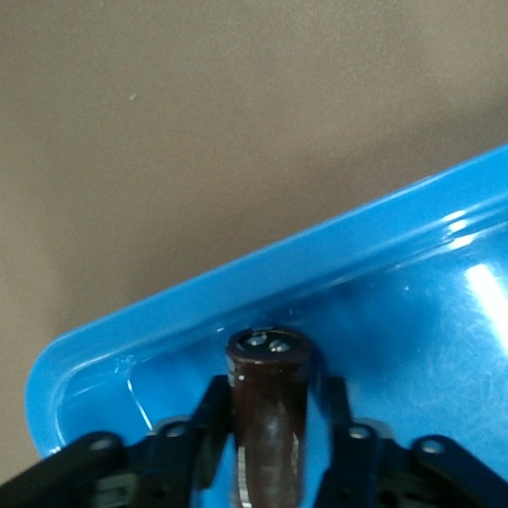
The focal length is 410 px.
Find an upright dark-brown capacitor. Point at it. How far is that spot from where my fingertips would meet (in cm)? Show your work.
Where the fingertips would meet: at (276, 413), depth ≈ 16.4 cm
Upright dark-brown capacitor: at (268, 394), depth ≈ 12.3 cm
Forward = object depth - fingertip depth = 12.3 - 16.4 = -4.1 cm
Right of the fingertips ≈ 0.0 cm
Down from the fingertips ≈ -2.1 cm
Total distance = sqrt(forward^2 + right^2 + down^2) = sqrt((-4.1)^2 + 0.0^2 + (-2.1)^2) = 4.6 cm
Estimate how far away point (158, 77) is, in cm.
14.4
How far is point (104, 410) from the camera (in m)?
0.156
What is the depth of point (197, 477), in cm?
10.9
